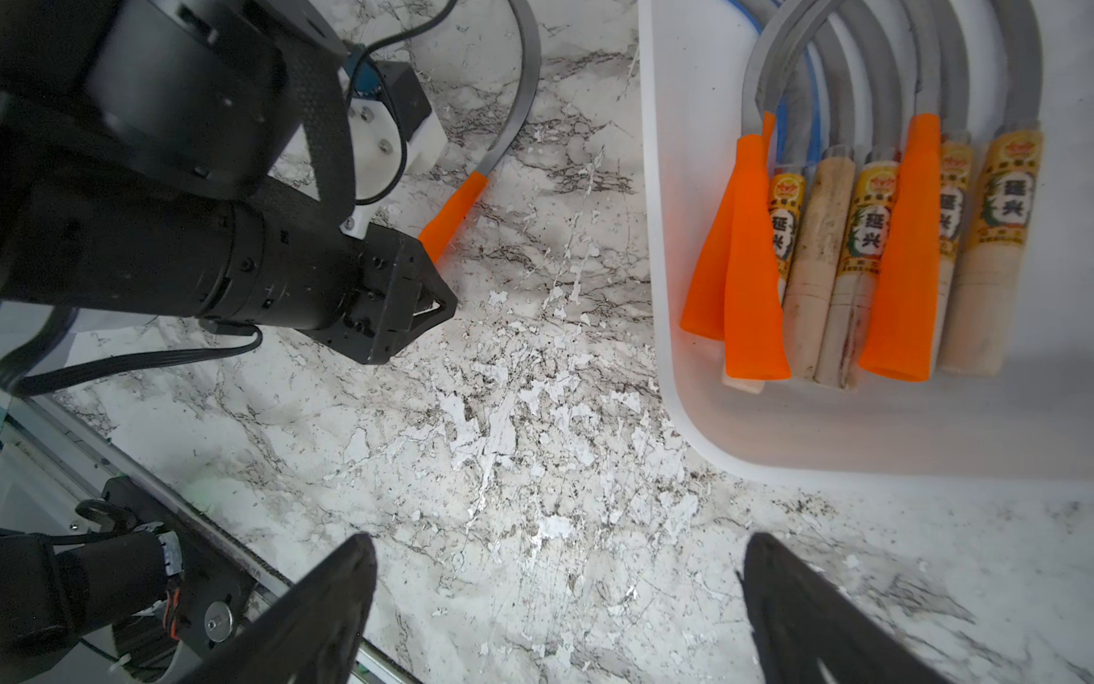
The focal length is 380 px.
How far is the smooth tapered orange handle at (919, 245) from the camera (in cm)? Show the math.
Actual size ≈ 12.9 cm
Edges: (892, 377), (940, 149)
Size in pixels = √((940 - 892)² + (377 - 149)²) = 233 px
Depth = focal length × actual size / size in pixels = 380 × 12.9 / 233 = 21.0 cm
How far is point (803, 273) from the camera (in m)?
0.23
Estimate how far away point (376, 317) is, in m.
0.19
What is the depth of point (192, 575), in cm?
33.9
